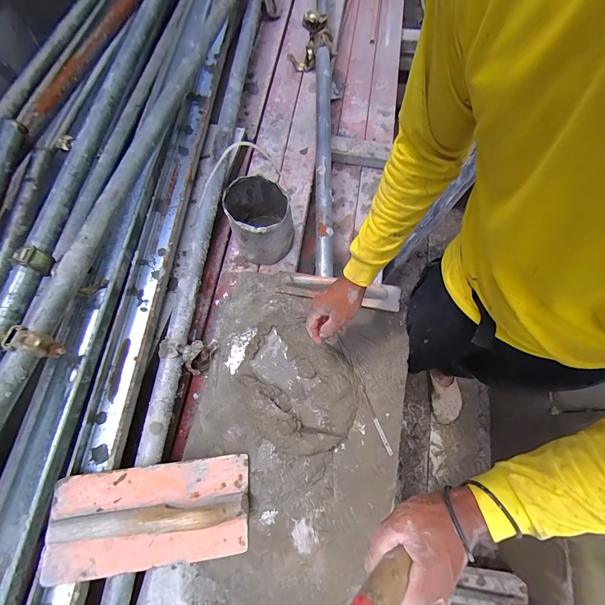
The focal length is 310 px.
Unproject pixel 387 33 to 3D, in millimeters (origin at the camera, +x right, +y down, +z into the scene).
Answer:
(365, -1158, 1354)

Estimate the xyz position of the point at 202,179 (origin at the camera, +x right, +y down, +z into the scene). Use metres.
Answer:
(-0.291, -0.356, 0.912)

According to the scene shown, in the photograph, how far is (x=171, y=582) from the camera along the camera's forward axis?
0.600 meters

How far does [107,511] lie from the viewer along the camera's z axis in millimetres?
558

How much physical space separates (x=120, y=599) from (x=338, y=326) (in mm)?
611

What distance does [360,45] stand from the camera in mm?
1328

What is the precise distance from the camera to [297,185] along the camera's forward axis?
3.205 feet

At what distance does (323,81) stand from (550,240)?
101.8 cm

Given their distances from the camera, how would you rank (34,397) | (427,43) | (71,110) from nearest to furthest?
(427,43) → (34,397) → (71,110)

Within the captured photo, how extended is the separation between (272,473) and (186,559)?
7.97 inches

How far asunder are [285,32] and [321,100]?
474mm

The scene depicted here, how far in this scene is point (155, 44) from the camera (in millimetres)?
931

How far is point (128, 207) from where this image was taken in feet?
2.605

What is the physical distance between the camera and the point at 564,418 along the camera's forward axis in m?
0.887

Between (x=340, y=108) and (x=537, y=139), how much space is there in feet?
3.816

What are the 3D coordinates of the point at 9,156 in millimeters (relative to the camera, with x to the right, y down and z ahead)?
(-738, -368, 790)

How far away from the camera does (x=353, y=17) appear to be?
52.69 inches

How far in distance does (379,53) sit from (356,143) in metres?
0.524

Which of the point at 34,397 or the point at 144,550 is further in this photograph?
the point at 34,397

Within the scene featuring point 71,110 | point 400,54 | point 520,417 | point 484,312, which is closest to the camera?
point 484,312

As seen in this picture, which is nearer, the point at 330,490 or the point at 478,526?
the point at 478,526

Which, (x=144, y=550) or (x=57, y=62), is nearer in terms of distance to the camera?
(x=144, y=550)

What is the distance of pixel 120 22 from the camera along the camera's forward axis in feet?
3.151
